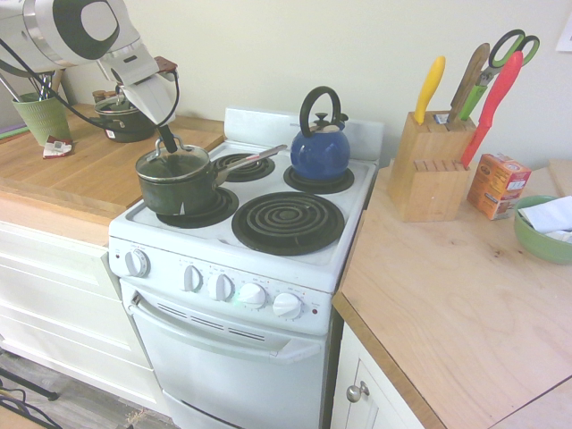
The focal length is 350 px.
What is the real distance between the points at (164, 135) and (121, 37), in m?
0.19
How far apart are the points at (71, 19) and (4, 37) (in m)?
0.10
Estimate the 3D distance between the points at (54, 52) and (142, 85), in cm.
12.4
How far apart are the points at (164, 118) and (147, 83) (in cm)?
6.0
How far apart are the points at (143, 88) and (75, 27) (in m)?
0.12
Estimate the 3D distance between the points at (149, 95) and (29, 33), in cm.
16.6
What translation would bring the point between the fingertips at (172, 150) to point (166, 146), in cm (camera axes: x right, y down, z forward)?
-0.5, -0.5, -2.4
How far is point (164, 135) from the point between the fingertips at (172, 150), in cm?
4.8
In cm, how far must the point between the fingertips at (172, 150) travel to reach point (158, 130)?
6.3
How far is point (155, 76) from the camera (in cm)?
57.4
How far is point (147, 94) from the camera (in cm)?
56.7
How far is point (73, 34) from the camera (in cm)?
45.8
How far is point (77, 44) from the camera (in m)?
0.47
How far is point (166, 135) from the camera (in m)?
0.70
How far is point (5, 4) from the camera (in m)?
0.47
